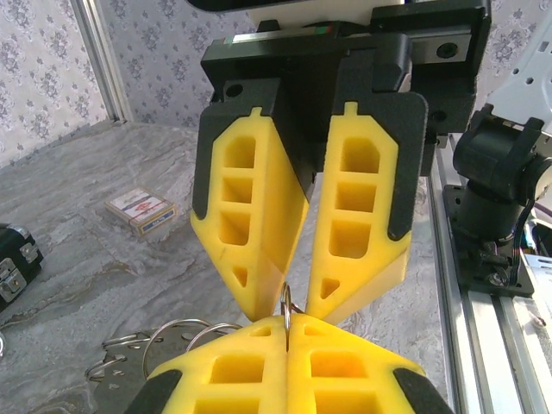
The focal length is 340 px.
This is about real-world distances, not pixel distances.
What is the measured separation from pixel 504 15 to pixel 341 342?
0.657 m

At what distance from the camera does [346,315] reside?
9.7 centimetres

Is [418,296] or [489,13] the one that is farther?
[418,296]

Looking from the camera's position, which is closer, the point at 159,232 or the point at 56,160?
the point at 159,232

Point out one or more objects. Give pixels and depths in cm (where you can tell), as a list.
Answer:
- small card box [141, 210]: 45.2 cm
- thin metal keyring [287, 304]

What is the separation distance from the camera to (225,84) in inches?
4.77

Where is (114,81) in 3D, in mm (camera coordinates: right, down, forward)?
(-398, -302, 804)

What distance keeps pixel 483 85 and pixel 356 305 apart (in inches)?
25.51

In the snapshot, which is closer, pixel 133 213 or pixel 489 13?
pixel 489 13

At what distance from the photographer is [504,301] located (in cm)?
33.9

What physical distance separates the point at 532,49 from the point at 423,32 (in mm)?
284

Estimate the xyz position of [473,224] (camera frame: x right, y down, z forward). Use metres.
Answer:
(0.224, 0.020, 0.390)

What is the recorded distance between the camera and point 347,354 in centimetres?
7.1

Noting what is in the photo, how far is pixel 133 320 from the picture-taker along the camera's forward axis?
1.087ft

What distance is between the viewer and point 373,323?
1.056ft

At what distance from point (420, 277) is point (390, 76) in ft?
1.044

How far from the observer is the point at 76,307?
0.346m

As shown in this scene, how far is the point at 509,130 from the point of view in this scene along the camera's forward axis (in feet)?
1.059
